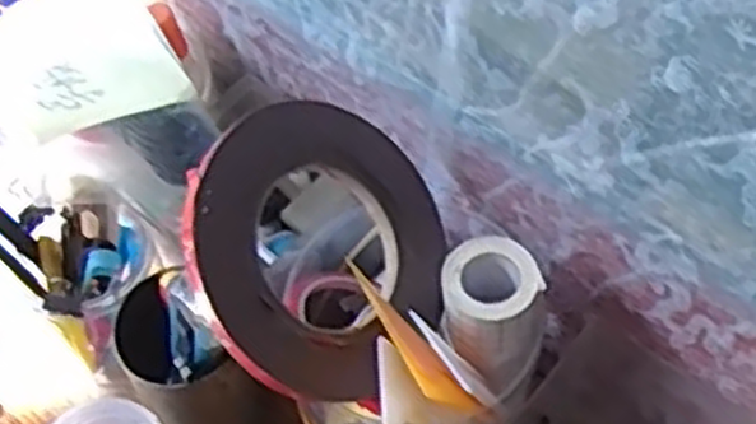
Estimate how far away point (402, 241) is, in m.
0.447
